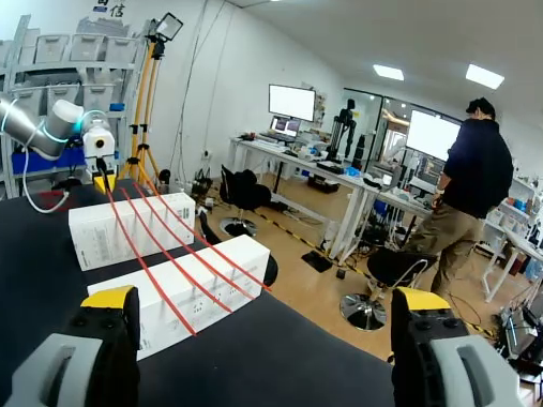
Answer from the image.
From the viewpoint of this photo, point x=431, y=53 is 2.00 m away.
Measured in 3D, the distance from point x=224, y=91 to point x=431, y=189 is 2.75 m.
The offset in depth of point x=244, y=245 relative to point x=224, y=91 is -2.43 m.
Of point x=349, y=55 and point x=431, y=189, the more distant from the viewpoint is point x=349, y=55.
